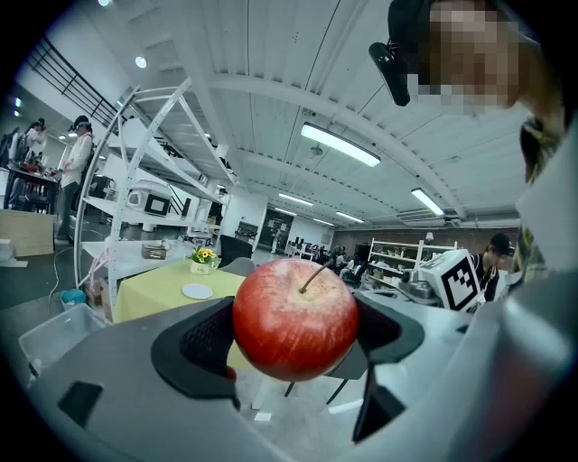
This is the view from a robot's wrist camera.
What's the range from the camera to point (229, 149) (meters)? Digits only. -> 2.70
Let me know whether point (299, 193) is farther from the camera than 10 m. -> No
What distance is point (191, 236) from the camera at (meters)? Digits only. -> 1.98
how far away is point (365, 222) from the camera in this shot
Measure in meters. Digits only. -> 5.33
Say whether point (330, 148) is located less than 1 m from the camera that shot this. -> No
Depth comparison between point (410, 232) and point (375, 168): which is farther? -> point (410, 232)
